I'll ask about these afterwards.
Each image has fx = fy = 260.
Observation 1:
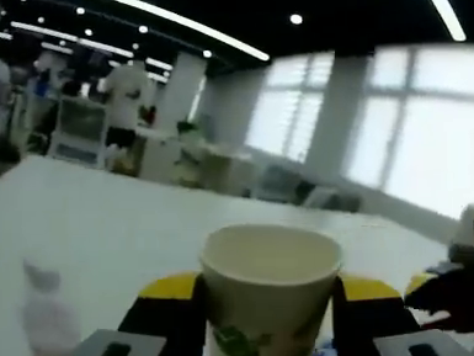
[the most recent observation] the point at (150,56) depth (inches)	201.3
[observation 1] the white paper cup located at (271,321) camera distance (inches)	3.3
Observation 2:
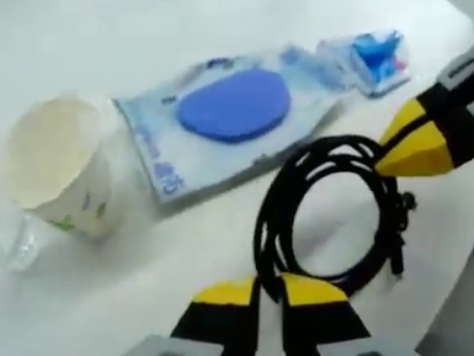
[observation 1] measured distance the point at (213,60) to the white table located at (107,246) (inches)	245.4
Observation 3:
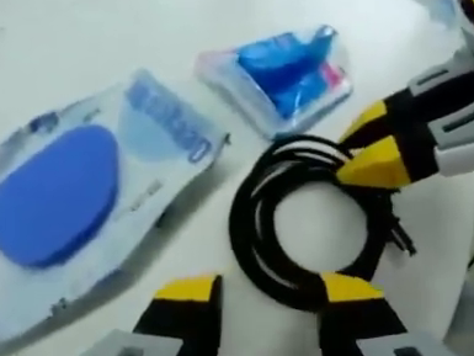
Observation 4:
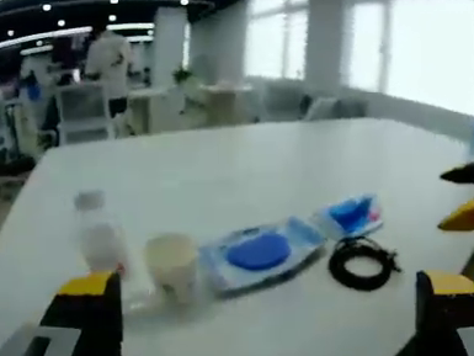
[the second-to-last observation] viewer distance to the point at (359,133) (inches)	6.4
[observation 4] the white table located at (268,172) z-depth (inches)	30.1
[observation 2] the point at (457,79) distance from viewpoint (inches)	4.3
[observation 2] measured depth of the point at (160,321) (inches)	5.8
